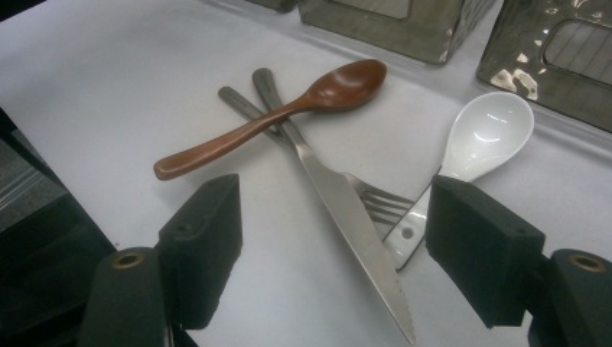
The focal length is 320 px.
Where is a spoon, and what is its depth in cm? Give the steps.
Pixel: (350, 84)
Endpoints: (157, 161), (385, 72)
Apparent size = √((385 − 157)² + (161 − 72)²) = 245 px
Physical size ≈ 17.4 cm
Depth = focal length × physical size ÷ apparent size = 320 × 17.4 ÷ 245 = 22.7 cm
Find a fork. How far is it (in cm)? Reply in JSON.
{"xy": [387, 206], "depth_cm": 19.1}
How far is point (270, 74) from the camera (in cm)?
26.9
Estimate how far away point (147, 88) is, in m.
0.288
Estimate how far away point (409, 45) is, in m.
0.252
